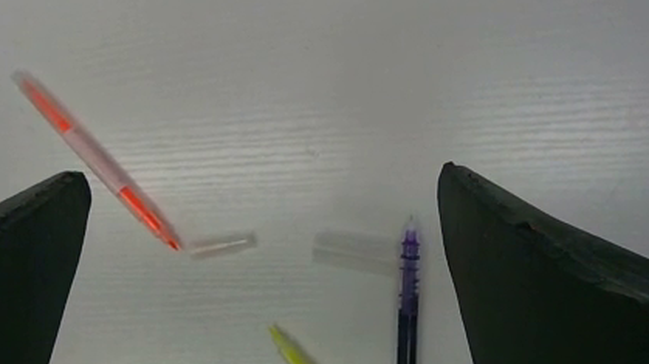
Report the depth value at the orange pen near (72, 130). 353 millimeters
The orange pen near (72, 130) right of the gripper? No
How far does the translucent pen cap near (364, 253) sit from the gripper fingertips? 172 millimeters
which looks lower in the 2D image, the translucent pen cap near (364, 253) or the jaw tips The translucent pen cap near (364, 253)
